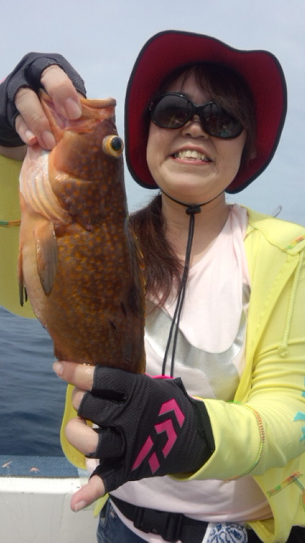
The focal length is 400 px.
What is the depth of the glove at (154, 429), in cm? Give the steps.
Edges: (77, 413), (207, 413)
Actual size ~ 12.0 cm
Size in pixels = 207 - 77 = 130 px
Depth = focal length * actual size / size in pixels = 400 * 12.0 / 130 = 36.9 cm
